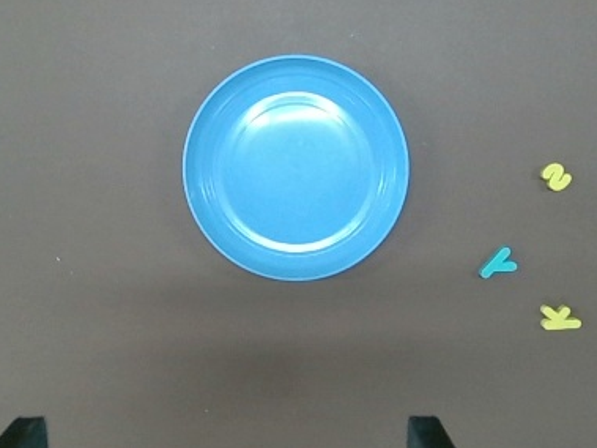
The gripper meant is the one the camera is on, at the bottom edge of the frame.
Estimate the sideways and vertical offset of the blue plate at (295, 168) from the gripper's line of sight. Right by 34 millimeters, up by 56 millimeters.
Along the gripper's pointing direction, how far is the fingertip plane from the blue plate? 394 millimeters.
